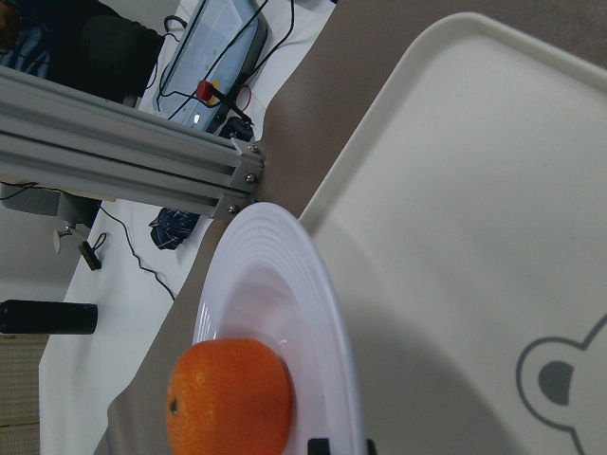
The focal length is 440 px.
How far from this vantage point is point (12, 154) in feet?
0.91

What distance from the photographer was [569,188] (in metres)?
0.19

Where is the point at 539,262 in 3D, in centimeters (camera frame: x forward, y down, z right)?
(19.2, 1.6, 10.3)

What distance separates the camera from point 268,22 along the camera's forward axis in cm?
61.5

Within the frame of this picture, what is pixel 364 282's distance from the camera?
10.47 inches

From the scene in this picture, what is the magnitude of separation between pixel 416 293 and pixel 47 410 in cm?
138.3

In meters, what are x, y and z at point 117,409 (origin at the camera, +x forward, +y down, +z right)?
(0.535, 0.225, -0.229)

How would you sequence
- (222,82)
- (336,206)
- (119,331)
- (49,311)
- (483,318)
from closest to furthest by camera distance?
(483,318), (336,206), (222,82), (119,331), (49,311)

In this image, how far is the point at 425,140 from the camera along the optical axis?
0.25 m

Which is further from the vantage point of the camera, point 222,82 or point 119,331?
point 119,331

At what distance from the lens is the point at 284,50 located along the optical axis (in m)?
0.57

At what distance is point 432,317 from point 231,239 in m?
0.12

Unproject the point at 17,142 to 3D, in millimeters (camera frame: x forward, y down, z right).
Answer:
(276, -53, -181)

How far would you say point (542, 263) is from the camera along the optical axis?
191 millimetres

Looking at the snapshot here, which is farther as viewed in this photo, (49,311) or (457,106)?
(49,311)

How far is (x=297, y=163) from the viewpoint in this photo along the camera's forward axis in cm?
33.5

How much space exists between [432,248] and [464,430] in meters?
0.09

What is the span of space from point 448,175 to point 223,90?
1.570ft

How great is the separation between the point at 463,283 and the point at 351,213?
90 mm

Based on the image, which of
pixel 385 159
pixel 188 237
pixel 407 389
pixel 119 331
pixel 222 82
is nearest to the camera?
pixel 407 389

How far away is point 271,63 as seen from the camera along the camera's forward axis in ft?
1.94

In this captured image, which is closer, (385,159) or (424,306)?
(424,306)

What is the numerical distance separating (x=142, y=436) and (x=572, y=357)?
1.458 feet
